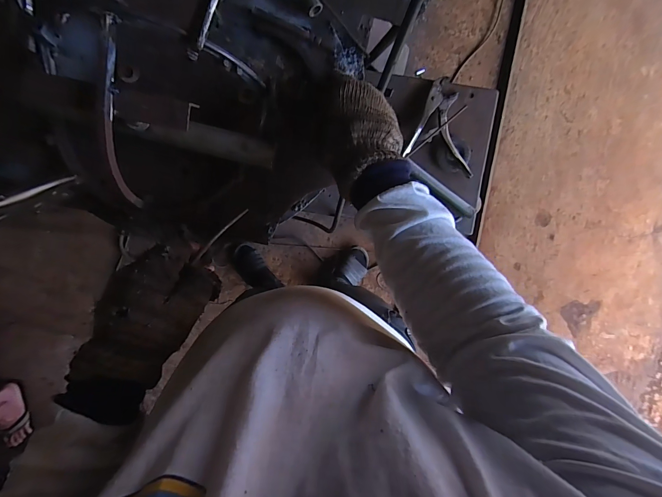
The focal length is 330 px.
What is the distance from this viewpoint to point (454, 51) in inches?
50.21

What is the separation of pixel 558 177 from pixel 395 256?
1.39m

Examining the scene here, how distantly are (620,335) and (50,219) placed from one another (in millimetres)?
2536

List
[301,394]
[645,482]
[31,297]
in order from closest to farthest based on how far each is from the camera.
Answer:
[645,482] → [301,394] → [31,297]

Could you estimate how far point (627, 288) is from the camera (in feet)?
5.04

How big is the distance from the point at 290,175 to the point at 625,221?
1.78 meters

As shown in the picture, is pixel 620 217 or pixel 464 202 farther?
pixel 620 217

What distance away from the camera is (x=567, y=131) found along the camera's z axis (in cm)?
136.8

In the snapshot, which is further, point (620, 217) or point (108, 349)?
point (620, 217)

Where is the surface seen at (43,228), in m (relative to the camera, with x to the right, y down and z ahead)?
(-1.108, -0.076, 1.280)

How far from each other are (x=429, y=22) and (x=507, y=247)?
93.1 centimetres

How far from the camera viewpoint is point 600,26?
4.511 ft

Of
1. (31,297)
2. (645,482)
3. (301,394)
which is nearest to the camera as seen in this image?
(645,482)

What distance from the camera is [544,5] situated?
4.292 ft

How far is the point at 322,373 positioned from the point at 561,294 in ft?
5.08

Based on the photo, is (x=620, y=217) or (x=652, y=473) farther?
(x=620, y=217)

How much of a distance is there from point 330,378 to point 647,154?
1960mm

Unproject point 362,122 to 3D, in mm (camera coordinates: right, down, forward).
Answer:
(32, -127, 336)

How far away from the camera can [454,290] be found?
290 millimetres

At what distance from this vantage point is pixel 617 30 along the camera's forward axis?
1.40 meters

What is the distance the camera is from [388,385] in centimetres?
24.2

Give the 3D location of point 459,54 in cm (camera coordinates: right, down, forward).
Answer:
(49.3, -74.4, 127.4)

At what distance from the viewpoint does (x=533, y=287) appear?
54.74 inches
